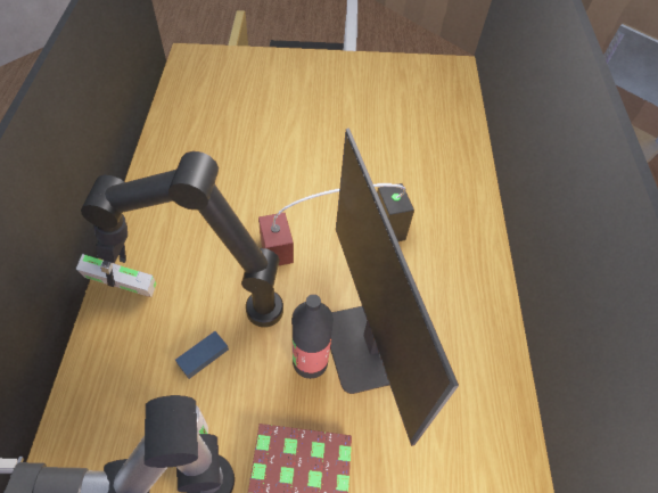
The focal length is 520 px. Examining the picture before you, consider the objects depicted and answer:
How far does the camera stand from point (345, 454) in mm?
1100

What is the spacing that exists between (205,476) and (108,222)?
52.9cm

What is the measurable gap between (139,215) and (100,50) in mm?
487

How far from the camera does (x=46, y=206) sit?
4.001 ft

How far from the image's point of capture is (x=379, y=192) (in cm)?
142.6

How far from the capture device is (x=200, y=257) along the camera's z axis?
4.717 feet

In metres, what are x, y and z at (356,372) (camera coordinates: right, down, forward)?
(0.067, 0.307, 1.259)

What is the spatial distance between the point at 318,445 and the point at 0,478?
705 mm

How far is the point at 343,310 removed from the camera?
135.6 cm

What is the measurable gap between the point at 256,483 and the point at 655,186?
0.922 m

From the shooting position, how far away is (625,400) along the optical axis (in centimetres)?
91.5

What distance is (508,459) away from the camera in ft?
3.853

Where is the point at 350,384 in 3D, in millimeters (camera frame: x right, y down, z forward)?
(50, 330, 1242)

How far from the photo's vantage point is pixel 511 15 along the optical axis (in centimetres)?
163.6

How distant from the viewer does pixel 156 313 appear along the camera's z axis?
1331 mm

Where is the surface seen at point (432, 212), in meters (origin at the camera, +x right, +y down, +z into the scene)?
(0.305, -0.101, 1.572)

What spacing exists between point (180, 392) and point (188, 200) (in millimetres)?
519
